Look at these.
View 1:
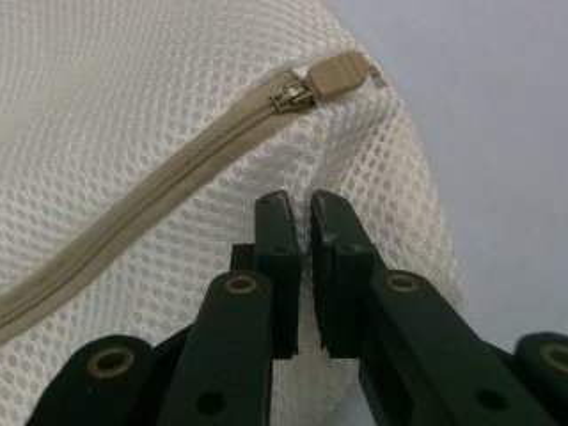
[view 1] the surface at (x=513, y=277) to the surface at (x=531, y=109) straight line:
0.058m
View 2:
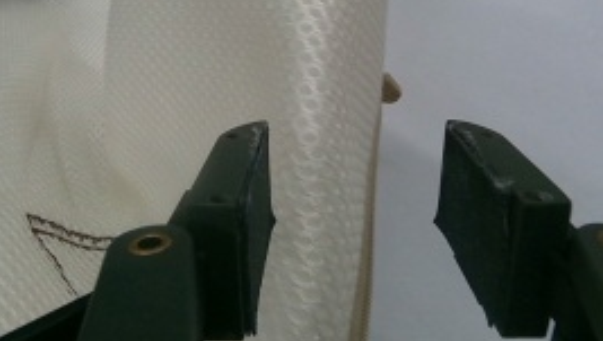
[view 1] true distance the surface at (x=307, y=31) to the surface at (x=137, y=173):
0.072m
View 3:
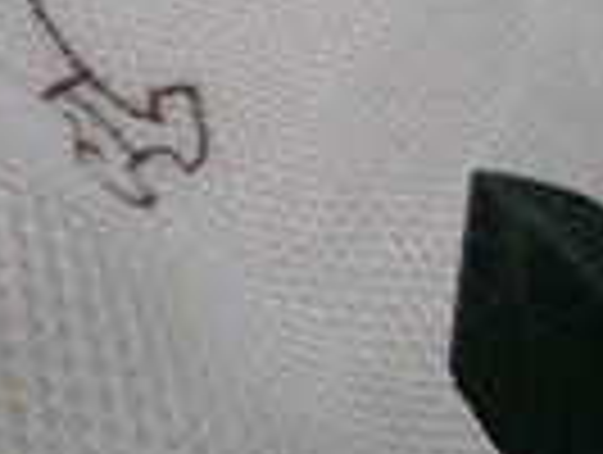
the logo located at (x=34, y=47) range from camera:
0.193m
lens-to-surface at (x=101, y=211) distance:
0.169m
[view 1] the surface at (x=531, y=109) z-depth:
0.128m
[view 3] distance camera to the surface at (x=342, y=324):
0.202m
